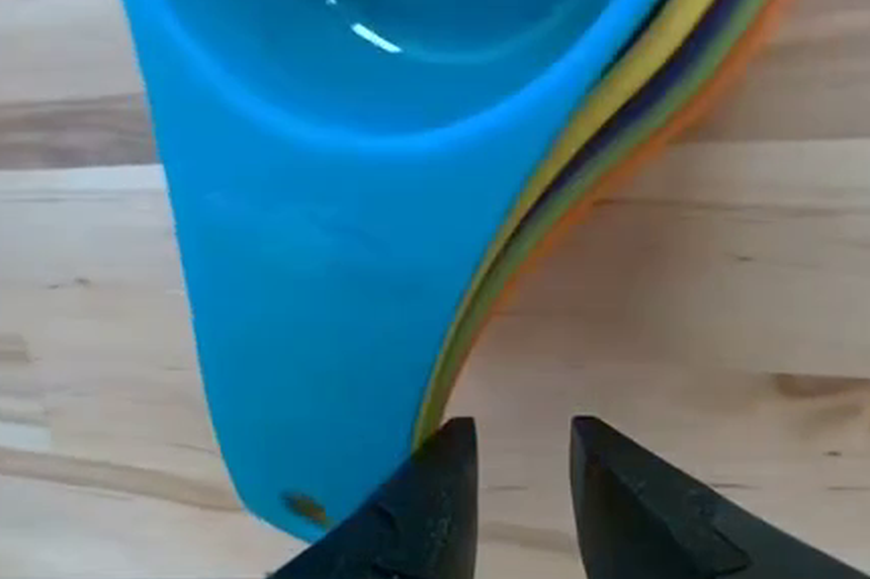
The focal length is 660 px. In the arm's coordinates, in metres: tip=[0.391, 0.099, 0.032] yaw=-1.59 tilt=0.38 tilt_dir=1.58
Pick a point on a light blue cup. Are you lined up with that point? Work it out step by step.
Light blue cup: pixel (367, 88)
Going straight down, the gripper lands at: (584, 361)
Error right in the picture: about -0.037 m
Error up in the picture: about 0.055 m
Picture right, in the arm's axes = (cos(yaw), sin(yaw)) = (cos(-1.59), sin(-1.59)) = (-0.019, -1.000)
Picture up, in the arm's axes = (-sin(yaw), cos(yaw)) = (1.000, -0.019)
Move = error right * picture right + error up * picture up = -0.037 * (-0.019, -1.000) + 0.055 * (1.000, -0.019) = (0.056, 0.036) m
New position = tip + move = (0.391, 0.099) + (0.056, 0.036) = (0.447, 0.135) m
Distance to move = sqrt(0.056^2 + 0.036^2) = 0.067 m
Lined up (within 0.02 m)? 0.067 >= 0.02, so no
